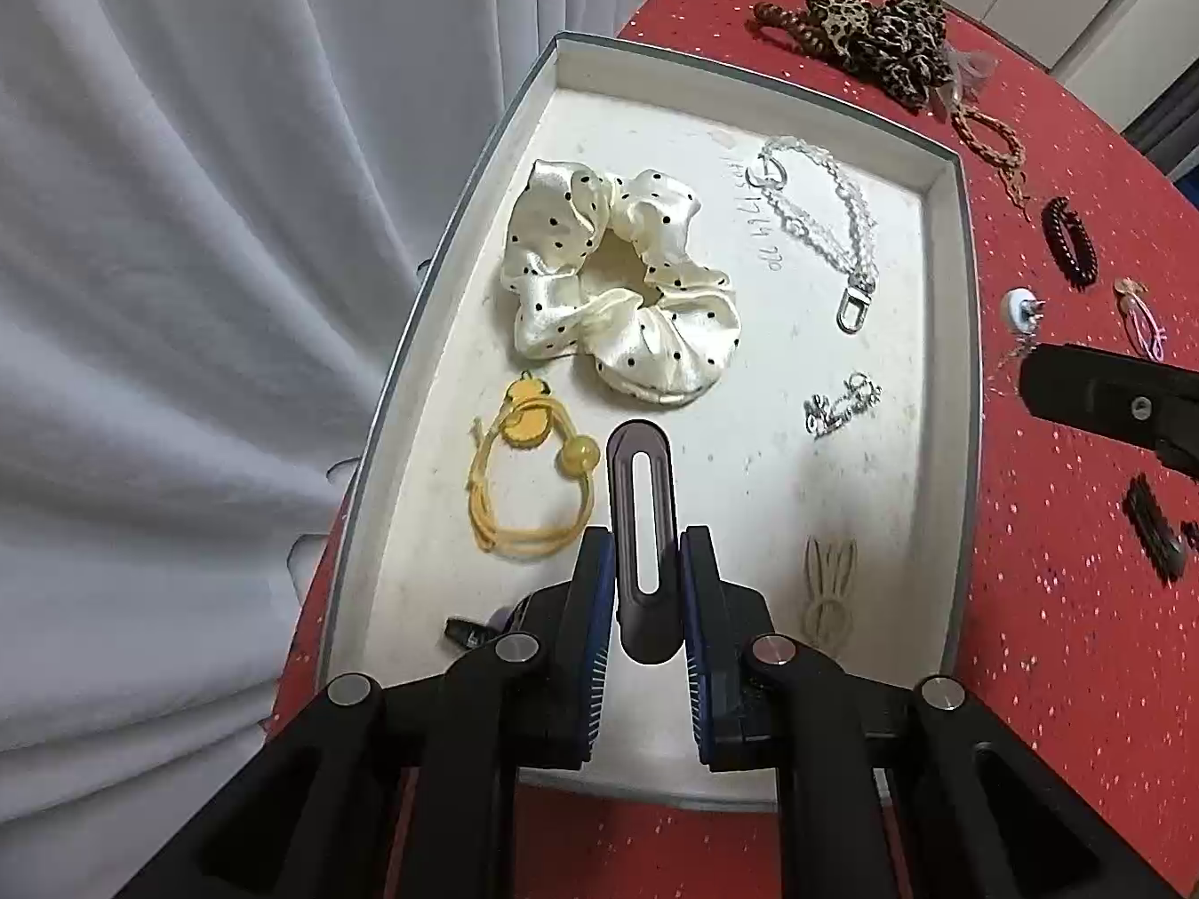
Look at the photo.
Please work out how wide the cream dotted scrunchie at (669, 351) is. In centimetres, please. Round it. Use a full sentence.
A gripper closing on the cream dotted scrunchie at (669, 351) needs an opening of about 8 centimetres.
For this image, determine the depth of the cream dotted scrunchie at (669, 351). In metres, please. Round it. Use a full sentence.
Seen from the camera, the cream dotted scrunchie at (669, 351) lies at a depth of 0.19 metres.
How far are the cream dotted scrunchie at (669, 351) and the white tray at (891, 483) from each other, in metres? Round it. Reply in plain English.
Straight-line distance, the cream dotted scrunchie at (669, 351) to the white tray at (891, 483): 0.11 metres.
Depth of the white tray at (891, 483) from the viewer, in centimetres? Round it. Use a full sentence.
Measured from the camera, the white tray at (891, 483) is 21 centimetres away.
